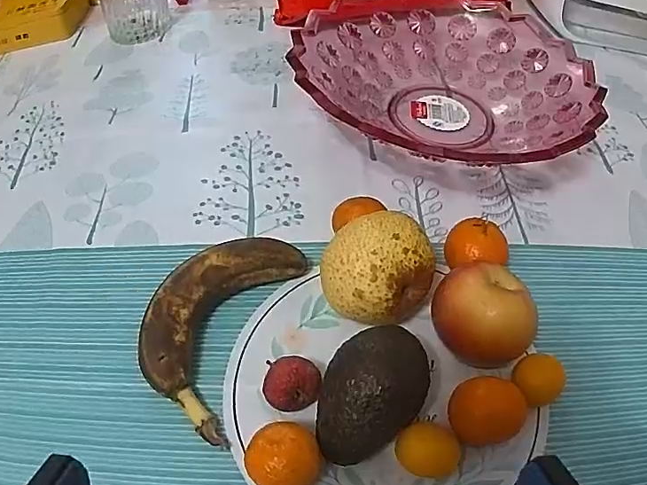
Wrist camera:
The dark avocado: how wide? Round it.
For the dark avocado, the width is 5 cm.
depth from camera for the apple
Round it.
Looking through the camera, the apple is about 30 cm away.
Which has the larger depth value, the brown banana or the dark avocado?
Out of the brown banana and the dark avocado, the one further from the camera is the brown banana.
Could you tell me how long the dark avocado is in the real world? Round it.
Lengthwise, the dark avocado comes in at around 8 cm.
